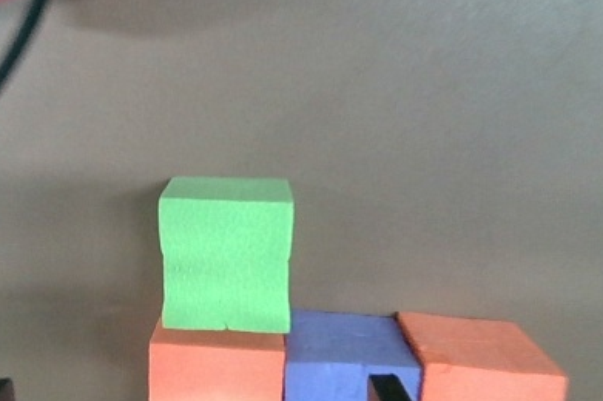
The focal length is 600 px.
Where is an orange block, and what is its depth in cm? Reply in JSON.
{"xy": [216, 397], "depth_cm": 27.4}
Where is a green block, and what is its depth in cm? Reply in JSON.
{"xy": [227, 253], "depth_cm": 26.3}
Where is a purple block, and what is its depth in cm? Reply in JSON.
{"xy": [346, 397], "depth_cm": 27.0}
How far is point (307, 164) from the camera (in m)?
0.314
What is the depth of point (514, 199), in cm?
30.9
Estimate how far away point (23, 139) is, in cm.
32.1
